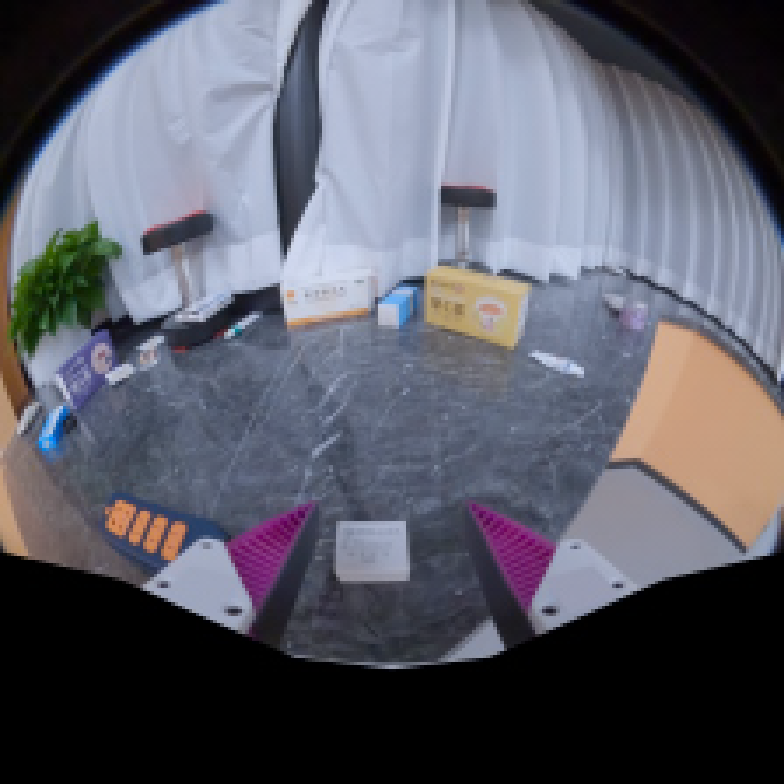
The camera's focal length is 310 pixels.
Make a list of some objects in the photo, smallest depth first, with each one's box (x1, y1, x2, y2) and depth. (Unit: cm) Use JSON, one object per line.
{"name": "small white box", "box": [336, 522, 410, 584], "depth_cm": 19.5}
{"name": "black red clamp stand", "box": [144, 210, 234, 350], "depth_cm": 39.5}
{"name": "white tube", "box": [528, 350, 584, 378], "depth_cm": 44.2}
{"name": "yellow medicine box", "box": [424, 266, 532, 350], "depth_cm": 48.2}
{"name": "blue white box", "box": [378, 287, 416, 329], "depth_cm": 53.0}
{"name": "small purple bottle", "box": [620, 301, 648, 332], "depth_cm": 56.1}
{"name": "small white box", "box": [280, 270, 374, 326], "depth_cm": 57.2}
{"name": "black red clamp stand", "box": [441, 186, 497, 276], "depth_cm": 57.9}

